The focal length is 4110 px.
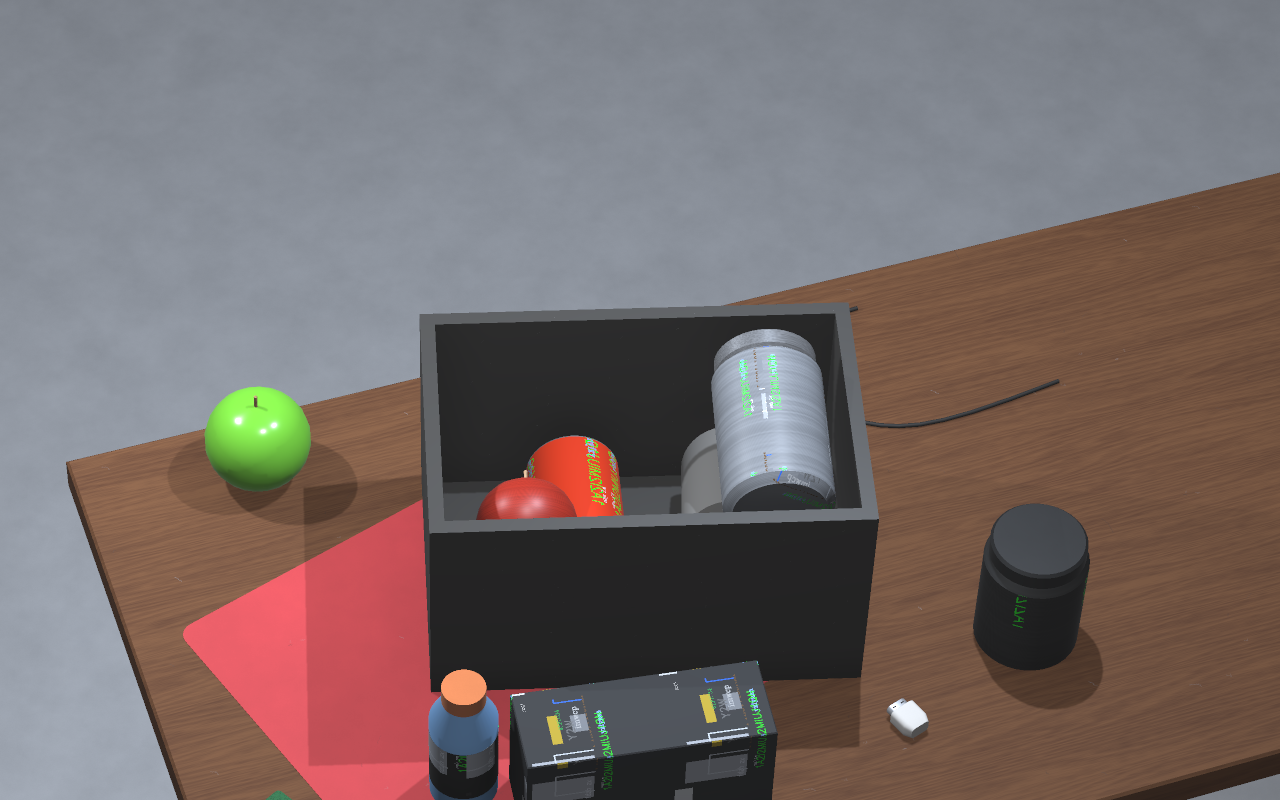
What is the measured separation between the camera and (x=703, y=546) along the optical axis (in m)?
2.750

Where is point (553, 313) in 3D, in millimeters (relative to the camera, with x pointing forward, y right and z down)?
(2859, -60, -60)

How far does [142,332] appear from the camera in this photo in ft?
13.122

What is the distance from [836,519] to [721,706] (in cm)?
14.6

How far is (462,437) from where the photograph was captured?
9.639 feet

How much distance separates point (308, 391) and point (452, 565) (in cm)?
122.8

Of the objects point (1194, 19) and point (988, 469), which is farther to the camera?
point (1194, 19)

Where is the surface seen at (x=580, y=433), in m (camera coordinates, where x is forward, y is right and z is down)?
(2.943, -0.043, 0.024)

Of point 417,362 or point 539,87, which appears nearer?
point 417,362

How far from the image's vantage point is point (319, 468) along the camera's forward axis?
298.2 cm

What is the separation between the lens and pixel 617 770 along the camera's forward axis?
271.0cm

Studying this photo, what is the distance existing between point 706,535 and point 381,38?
1.649m

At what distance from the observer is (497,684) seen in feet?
9.336

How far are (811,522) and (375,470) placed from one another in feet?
1.287

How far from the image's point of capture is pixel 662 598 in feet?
9.148

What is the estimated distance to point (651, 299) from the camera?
4.051 meters

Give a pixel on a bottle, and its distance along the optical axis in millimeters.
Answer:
(463, 740), 2722 millimeters
